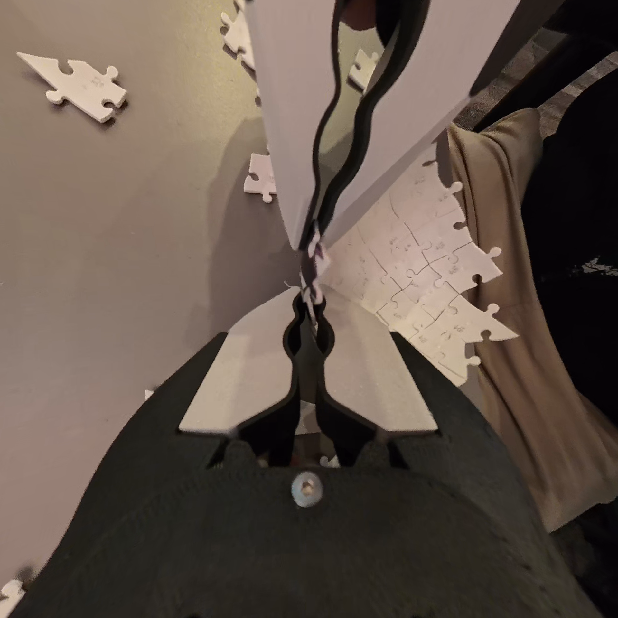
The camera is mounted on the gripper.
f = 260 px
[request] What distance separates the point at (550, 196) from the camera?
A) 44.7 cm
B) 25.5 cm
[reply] B) 25.5 cm
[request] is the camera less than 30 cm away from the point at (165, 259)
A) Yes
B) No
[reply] A) Yes
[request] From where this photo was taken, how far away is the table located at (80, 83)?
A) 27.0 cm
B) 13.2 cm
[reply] B) 13.2 cm
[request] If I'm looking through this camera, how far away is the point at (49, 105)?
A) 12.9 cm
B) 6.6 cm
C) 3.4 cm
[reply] A) 12.9 cm
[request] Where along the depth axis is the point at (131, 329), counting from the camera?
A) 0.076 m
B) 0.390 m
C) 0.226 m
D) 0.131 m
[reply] D) 0.131 m
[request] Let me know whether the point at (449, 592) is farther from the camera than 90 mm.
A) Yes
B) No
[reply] B) No
